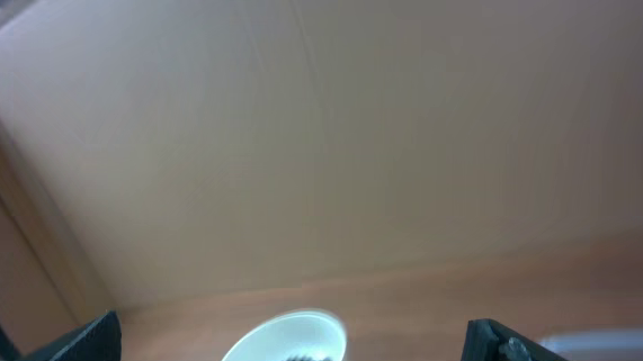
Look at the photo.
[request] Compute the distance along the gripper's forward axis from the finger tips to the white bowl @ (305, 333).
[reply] 30.3 cm
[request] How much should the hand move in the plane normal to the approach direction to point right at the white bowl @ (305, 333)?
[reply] right: 0.8 cm, down: 29.5 cm
